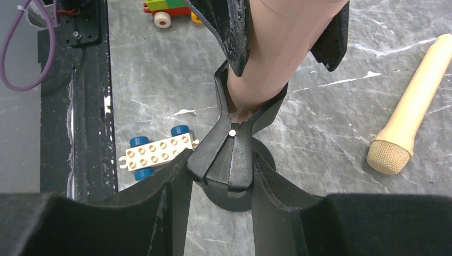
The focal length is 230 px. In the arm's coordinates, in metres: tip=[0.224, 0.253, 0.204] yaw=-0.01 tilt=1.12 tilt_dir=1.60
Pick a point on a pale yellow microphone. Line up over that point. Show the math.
Pale yellow microphone: pixel (410, 117)
Going straight down, the gripper lands at: (221, 156)
Error right in the image ≈ 0.234 m
Error up in the image ≈ 0.070 m
Image right, in the arm's axes = (cos(yaw), sin(yaw)) = (cos(-0.01), sin(-0.01)) = (1.000, -0.010)
Image up, in the arm's axes = (-sin(yaw), cos(yaw)) = (0.010, 1.000)
Move = error right * image right + error up * image up = 0.234 * (1.000, -0.010) + 0.070 * (0.010, 1.000) = (0.235, 0.068) m
Goal = tip + move = (0.224, 0.253) + (0.235, 0.068) = (0.459, 0.321) m
Length of the move = sqrt(0.235^2 + 0.068^2) = 0.245 m
Lined up before moving (within 0.02 m)? 0.245 >= 0.02, so no
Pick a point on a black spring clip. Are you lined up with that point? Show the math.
Black spring clip: pixel (234, 133)
Going straight down, the gripper lands at: (221, 156)
Error right in the image ≈ 0.010 m
Error up in the image ≈ 0.010 m
Image right, in the arm's axes = (cos(yaw), sin(yaw)) = (cos(-0.01), sin(-0.01)) = (1.000, -0.010)
Image up, in the arm's axes = (-sin(yaw), cos(yaw)) = (0.010, 1.000)
Move = error right * image right + error up * image up = 0.010 * (1.000, -0.010) + 0.010 * (0.010, 1.000) = (0.010, 0.010) m
Goal = tip + move = (0.224, 0.253) + (0.010, 0.010) = (0.234, 0.263) m
Length of the move = sqrt(0.010^2 + 0.010^2) = 0.014 m
Lined up (within 0.02 m)? 0.014 < 0.02, so yes
